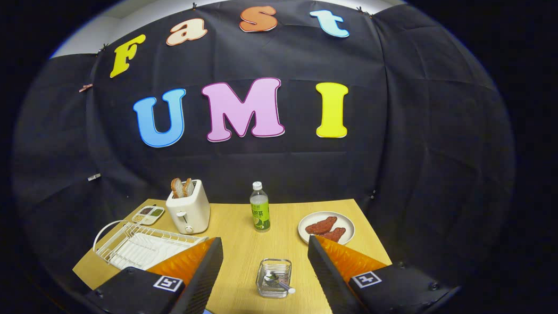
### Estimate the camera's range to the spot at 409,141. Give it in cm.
67.1cm

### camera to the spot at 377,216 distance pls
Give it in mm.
865mm

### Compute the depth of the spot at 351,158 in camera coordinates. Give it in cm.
82.3cm

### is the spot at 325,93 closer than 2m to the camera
Yes

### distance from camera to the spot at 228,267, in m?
0.396m

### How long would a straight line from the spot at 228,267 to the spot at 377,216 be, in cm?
88.1cm

